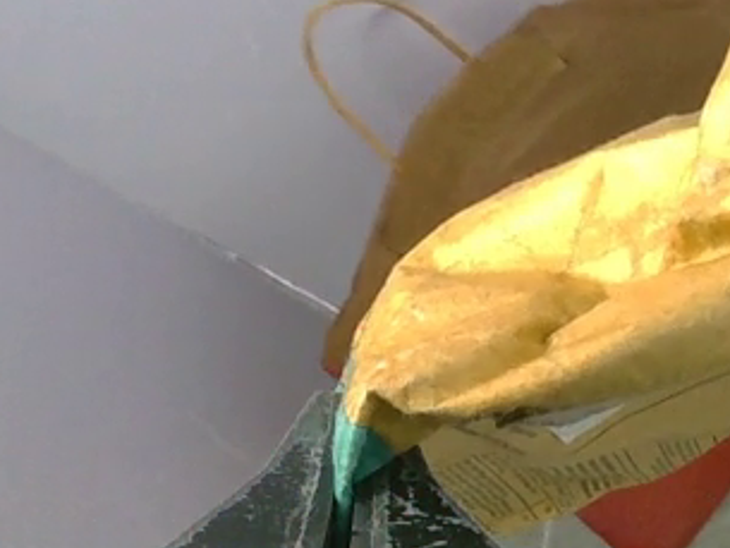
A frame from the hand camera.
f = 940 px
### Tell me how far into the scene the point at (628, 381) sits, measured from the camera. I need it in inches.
4.5 inches

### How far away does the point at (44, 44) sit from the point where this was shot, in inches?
20.4 inches

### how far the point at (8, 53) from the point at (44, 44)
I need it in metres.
0.021 metres

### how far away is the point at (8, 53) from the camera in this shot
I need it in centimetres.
51.9 centimetres

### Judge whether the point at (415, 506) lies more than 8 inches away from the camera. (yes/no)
no

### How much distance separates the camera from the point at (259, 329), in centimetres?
67.9 centimetres

